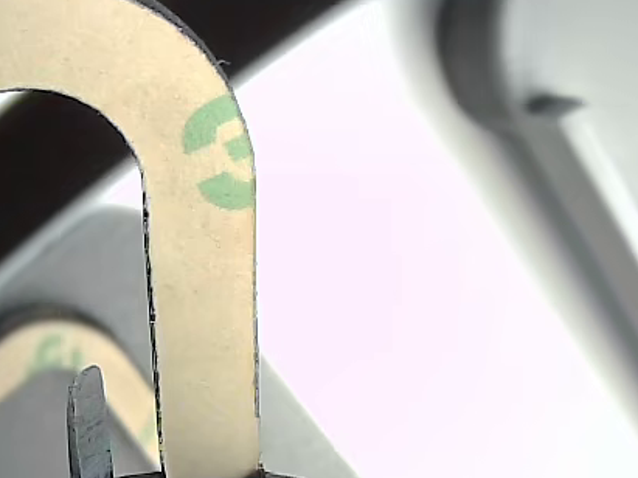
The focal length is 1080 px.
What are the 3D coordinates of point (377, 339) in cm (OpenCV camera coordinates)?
(1.6, 2.7, 28.8)

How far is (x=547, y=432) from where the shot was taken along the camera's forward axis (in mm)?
303

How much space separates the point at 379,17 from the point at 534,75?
0.046m

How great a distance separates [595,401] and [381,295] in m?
0.075

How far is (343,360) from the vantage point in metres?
0.288

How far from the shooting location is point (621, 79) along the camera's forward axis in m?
0.287

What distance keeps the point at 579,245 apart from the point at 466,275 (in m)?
0.035

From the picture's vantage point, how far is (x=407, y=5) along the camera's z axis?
0.274 meters

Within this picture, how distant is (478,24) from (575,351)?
9.7cm

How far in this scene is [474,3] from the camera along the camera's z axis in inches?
10.90

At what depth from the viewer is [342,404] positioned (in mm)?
290

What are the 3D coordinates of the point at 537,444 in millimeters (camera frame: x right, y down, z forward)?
(64, 59, 304)

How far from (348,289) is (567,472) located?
0.297ft

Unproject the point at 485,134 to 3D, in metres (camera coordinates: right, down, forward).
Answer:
(0.044, -0.028, 0.281)

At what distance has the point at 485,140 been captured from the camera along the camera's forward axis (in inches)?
11.08

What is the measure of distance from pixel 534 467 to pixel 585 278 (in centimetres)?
5.8

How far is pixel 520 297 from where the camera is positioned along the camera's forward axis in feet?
0.962

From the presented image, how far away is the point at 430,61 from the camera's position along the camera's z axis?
0.276m
